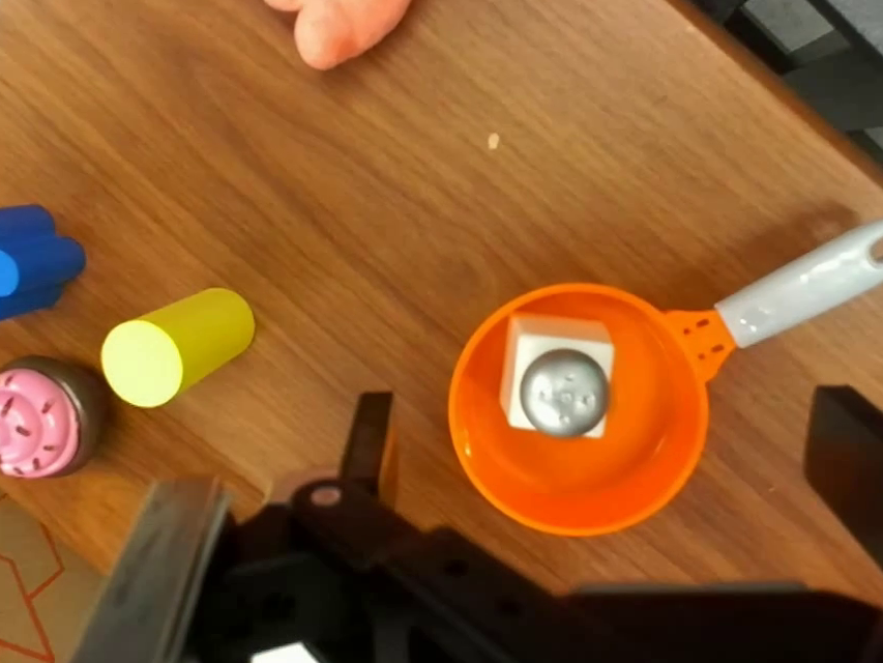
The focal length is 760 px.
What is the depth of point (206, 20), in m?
0.29
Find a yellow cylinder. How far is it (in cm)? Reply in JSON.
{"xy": [163, 349], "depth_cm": 25.9}
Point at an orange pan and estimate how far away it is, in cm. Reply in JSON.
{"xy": [581, 487], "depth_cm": 29.1}
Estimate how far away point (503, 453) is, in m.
0.29
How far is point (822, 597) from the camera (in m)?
0.10
